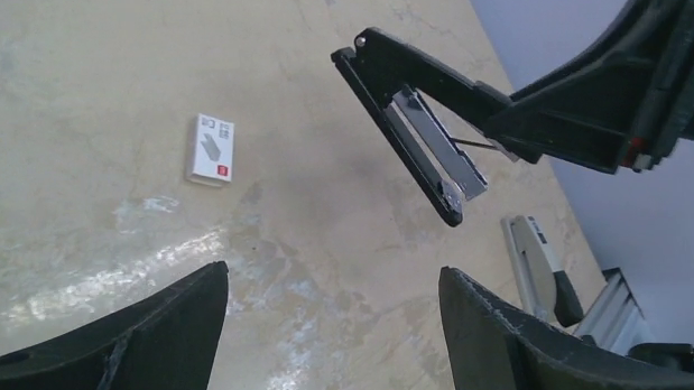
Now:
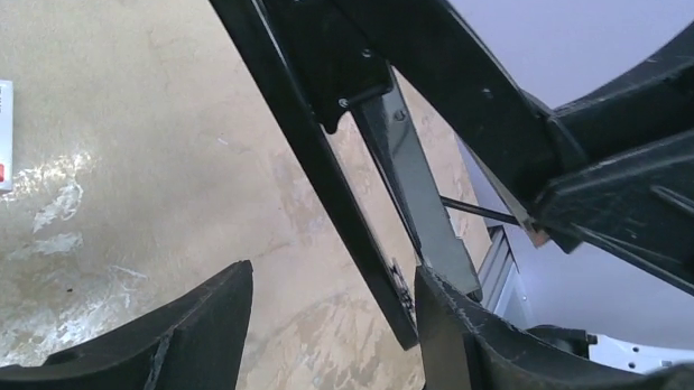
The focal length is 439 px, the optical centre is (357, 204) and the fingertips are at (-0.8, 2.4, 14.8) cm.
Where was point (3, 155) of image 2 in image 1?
[228, 162]
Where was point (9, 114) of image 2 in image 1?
[231, 140]
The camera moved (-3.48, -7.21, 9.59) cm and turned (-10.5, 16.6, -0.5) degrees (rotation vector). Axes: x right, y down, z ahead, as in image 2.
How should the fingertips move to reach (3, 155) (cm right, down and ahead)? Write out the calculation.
Match in image 1: (228, 162)
Lens distortion: small
Corrected for the turn = (228, 162) rotated by (10.5, -16.6, 0.5) degrees = (64, 63)
Shift in y = 63 - 155 = -92 px
Pixels from centre = 63 - 204 = -141 px
Depth = (focal length * move down - pixels from centre * move ahead) / shift = (439 * (-7.21) - (-141) * 9.59) / (-92) = (-3165.19 - (-1352.19)) / (-92) = -1813 / (-92) = 19.7 cm
Right of the camera ~ -16.1 cm
Down from the camera ~ -2.2 cm
From the fingertips = (right, down, depth) - fingertips = (-16.1, -2.2, 19.7) - (-0.8, 2.4, 14.8) = (-15.3, -4.6, 4.9) cm
If I closed now, would that point be between the fingertips? no
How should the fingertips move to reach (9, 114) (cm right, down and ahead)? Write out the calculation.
Match in image 1: (231, 140)
Lens distortion: small
Corrected for the turn = (231, 140) rotated by (10.5, -16.6, 0.5) degrees = (66, 36)
Shift in y = 36 - 114 = -78 px
Pixels from centre = 36 - 204 = -168 px
Depth = (focal length * move down - pixels from centre * move ahead) / shift = (439 * (-7.21) - (-168) * 9.59) / (-78) = (-3165.19 - (-1611.12)) / (-78) = -1554.07 / (-78) = 19.9 cm
Right of the camera ~ -16.0 cm
Down from the camera ~ -4.1 cm
From the fingertips = (right, down, depth) - fingertips = (-16.0, -4.1, 19.9) - (-0.8, 2.4, 14.8) = (-15.2, -6.5, 5.1) cm
If I closed now, would that point be between the fingertips? no
